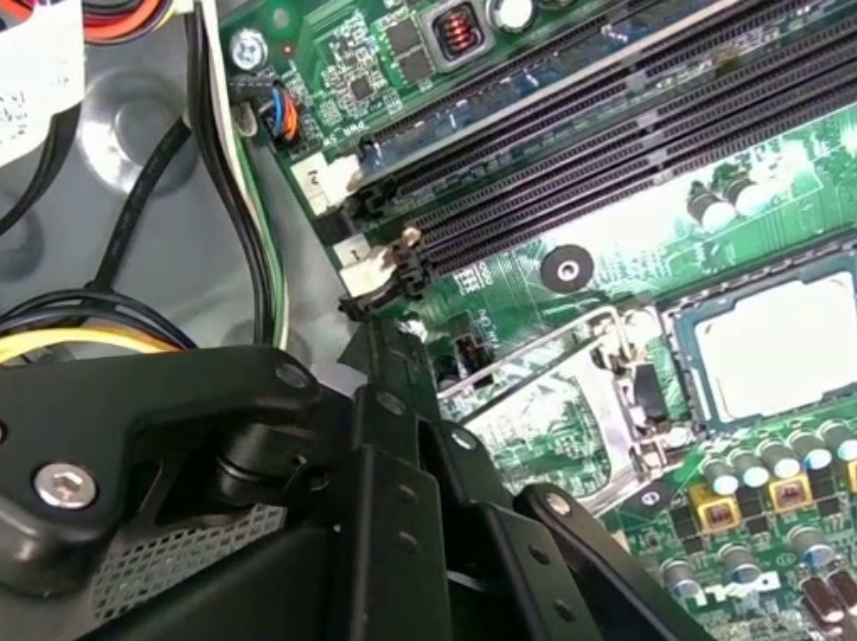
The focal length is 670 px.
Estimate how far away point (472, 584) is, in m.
0.095
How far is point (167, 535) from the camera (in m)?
0.102
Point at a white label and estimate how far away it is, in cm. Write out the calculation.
Location: (17, 76)
Edges: (2, 32), (48, 126)
Size in the image = sqrt((48 - 2)**2 + (126 - 32)**2) = 105 px
Physical size ~ 1.2 cm
Depth = focal length * physical size / size in the image = 670 * 1.2 / 105 = 7.7 cm
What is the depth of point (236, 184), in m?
0.150
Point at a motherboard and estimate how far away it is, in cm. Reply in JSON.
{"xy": [608, 201], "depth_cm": 14.3}
